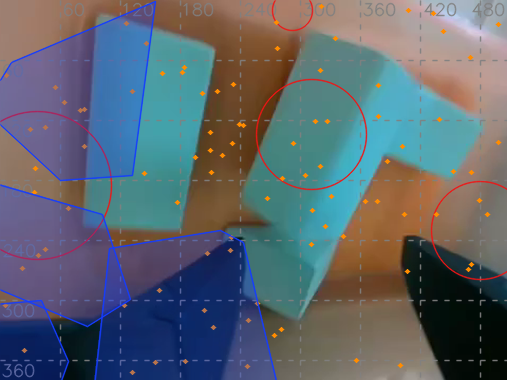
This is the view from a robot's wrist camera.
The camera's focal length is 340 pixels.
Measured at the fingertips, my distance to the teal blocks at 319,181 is 2.4 cm.
